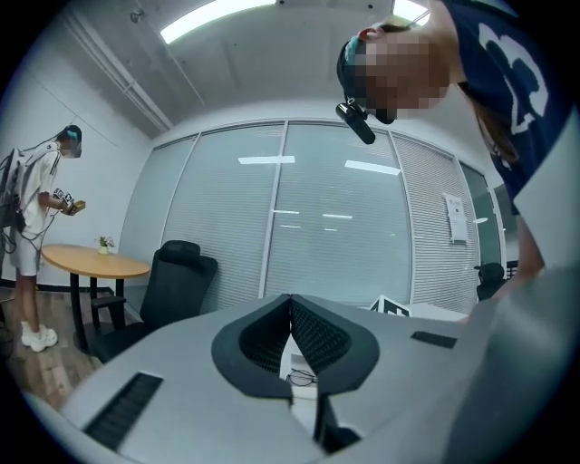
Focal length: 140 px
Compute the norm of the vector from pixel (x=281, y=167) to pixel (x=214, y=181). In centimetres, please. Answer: 63.2 centimetres
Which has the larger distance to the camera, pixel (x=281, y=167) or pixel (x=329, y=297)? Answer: pixel (x=281, y=167)
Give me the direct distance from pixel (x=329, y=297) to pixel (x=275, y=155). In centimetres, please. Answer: 121.6 centimetres
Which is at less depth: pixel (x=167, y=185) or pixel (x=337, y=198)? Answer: pixel (x=337, y=198)
